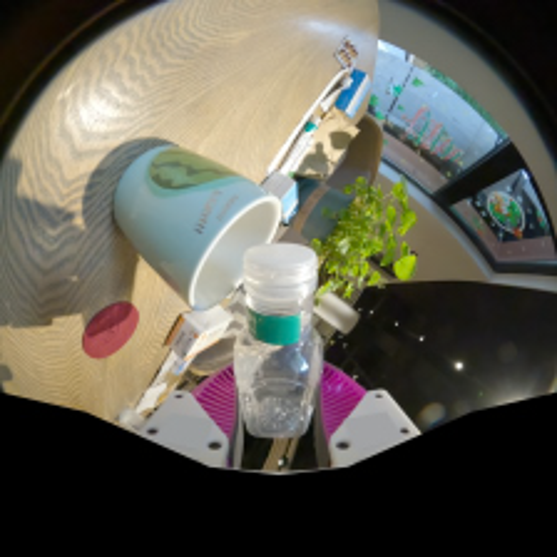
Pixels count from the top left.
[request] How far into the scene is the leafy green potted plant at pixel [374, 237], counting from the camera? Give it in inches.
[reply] I'd estimate 16.3 inches.
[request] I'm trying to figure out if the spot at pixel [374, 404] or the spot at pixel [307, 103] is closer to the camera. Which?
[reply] Looks like the spot at pixel [374, 404].
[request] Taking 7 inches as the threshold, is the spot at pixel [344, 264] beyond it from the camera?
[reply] Yes.
